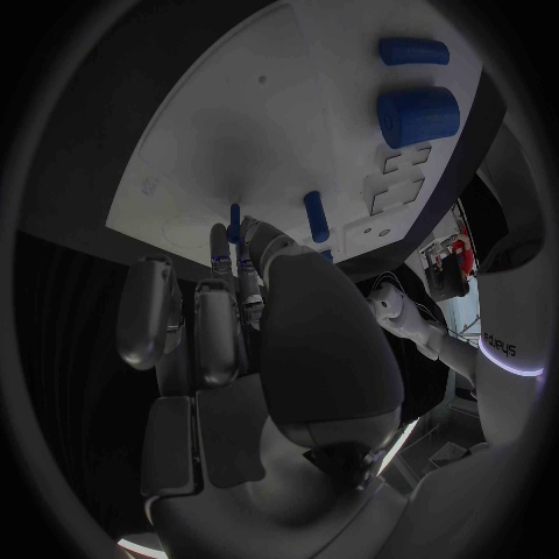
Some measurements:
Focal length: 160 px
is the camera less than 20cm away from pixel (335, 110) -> Yes.
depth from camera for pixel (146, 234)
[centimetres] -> 14.6
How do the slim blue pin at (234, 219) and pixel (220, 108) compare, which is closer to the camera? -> pixel (220, 108)
